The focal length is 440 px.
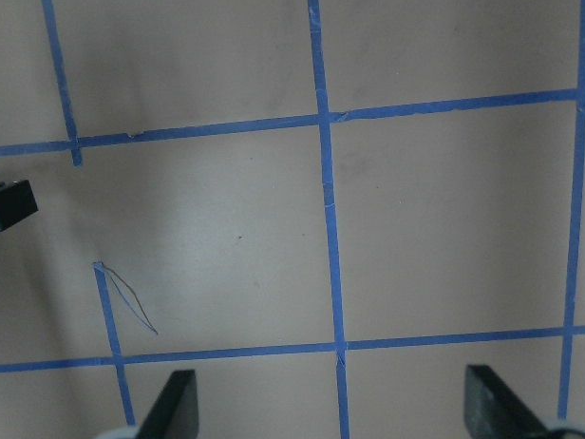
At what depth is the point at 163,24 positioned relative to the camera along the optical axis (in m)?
0.41

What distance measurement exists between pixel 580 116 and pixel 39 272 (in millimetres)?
565

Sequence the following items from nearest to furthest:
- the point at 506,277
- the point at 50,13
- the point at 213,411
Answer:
1. the point at 50,13
2. the point at 506,277
3. the point at 213,411

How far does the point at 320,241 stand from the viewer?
17.76 inches

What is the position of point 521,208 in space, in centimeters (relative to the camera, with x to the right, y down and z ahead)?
(22.6, -1.1, 43.4)

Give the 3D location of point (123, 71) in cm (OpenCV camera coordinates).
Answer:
(-15.9, -14.0, 41.8)

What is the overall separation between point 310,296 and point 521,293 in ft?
0.72

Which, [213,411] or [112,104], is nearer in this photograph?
[112,104]

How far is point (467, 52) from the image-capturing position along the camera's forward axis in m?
0.40

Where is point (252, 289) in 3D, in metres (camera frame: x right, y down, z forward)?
(-0.043, 0.074, 0.467)

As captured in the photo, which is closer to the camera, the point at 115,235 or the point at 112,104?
the point at 112,104

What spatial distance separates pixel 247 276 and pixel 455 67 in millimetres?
286

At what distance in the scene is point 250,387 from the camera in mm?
497

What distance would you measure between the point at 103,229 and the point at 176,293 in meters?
0.10

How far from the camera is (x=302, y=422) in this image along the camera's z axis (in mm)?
505

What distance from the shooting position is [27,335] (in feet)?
1.61

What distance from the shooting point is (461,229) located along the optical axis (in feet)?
1.45

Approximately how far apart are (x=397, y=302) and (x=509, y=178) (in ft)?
0.55

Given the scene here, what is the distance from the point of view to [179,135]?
43.1 cm

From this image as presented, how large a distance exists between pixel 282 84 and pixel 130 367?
0.35m

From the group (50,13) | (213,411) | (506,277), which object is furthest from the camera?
(213,411)

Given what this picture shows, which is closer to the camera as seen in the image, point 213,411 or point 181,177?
point 181,177

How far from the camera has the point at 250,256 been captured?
45.8 cm
